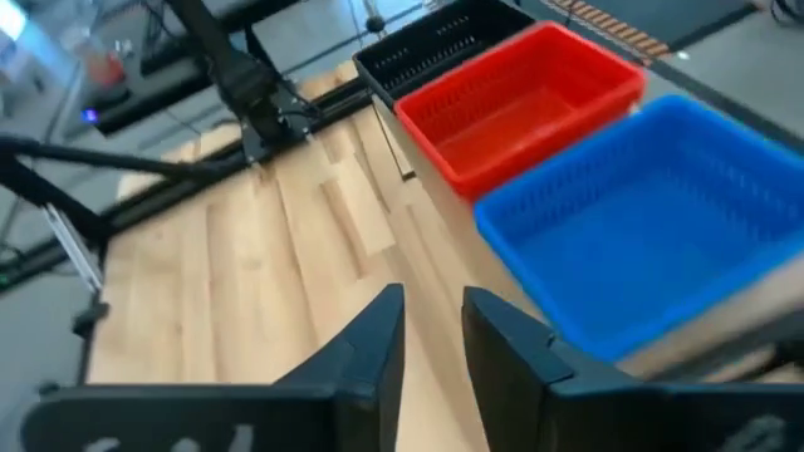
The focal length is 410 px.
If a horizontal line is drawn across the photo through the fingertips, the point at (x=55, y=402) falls below it.
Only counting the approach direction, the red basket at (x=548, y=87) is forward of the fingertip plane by 31.4 centimeters.
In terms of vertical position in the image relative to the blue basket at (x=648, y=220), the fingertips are further down.
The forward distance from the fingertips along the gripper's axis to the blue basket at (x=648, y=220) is 16.5 centimeters.
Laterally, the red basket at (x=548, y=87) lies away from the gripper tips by 12.9 centimeters to the right.
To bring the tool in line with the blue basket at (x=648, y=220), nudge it right.
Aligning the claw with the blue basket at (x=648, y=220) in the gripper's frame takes 15.8 centimeters to the right and 3.5 centimeters down.
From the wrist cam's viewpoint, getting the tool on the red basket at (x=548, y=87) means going up.
